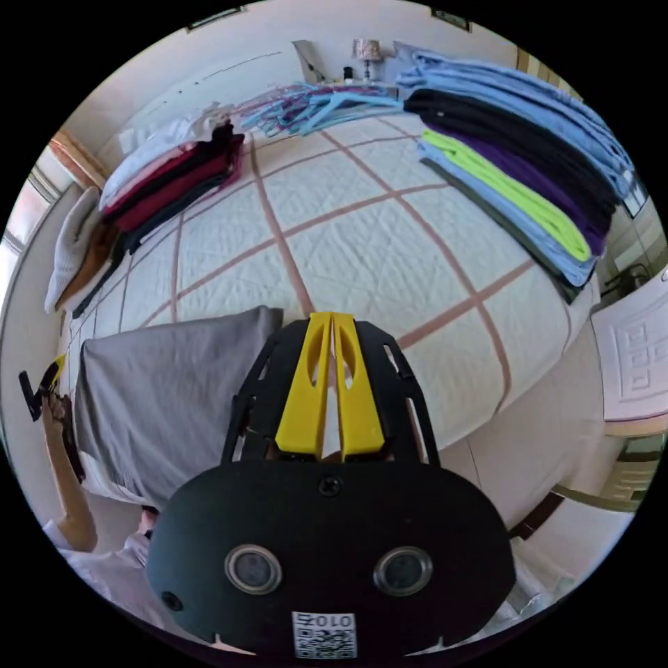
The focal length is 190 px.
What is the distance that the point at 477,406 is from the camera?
0.174m

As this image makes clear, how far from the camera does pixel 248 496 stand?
0.041 meters

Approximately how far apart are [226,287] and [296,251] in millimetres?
101

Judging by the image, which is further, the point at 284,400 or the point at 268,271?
the point at 268,271

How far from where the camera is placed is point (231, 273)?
228 mm

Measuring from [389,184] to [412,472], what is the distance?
0.351 m

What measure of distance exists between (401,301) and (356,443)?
0.168 metres

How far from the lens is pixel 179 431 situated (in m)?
0.184

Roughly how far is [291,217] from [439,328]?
24.1 centimetres

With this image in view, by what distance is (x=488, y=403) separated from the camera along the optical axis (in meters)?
0.174

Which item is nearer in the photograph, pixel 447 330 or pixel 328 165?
pixel 447 330

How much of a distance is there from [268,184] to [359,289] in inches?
10.88

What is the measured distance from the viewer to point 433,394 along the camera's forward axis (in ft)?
0.588

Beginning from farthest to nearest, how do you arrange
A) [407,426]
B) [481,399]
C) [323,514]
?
[481,399], [407,426], [323,514]

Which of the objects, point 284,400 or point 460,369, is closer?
point 284,400

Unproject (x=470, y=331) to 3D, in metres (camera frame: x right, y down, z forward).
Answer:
(0.149, -0.010, 0.183)

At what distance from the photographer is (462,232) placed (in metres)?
0.208

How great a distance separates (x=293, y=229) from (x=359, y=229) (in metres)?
0.088

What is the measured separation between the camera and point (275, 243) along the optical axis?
231 millimetres

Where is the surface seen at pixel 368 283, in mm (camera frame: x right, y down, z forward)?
(38, -62, 204)

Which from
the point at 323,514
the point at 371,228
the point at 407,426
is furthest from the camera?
the point at 371,228

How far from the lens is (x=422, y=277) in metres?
0.199

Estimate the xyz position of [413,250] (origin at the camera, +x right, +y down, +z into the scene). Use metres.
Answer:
(0.096, -0.109, 0.207)
